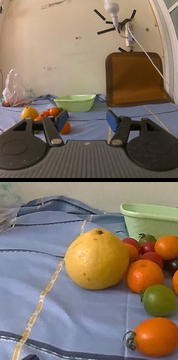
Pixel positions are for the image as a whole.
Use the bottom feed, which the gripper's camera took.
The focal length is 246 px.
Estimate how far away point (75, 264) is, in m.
0.235
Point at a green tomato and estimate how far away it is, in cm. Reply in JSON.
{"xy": [159, 300], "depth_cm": 21.4}
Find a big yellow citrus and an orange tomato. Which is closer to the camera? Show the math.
Big yellow citrus: pixel (96, 259), depth ≈ 23.0 cm
Orange tomato: pixel (156, 336), depth ≈ 17.2 cm
Compare the depths: 17.2 < 23.0
Closer to the camera: orange tomato
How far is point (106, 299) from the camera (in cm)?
24.1
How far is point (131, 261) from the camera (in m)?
0.295
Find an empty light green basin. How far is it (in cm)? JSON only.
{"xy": [170, 224], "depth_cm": 35.9}
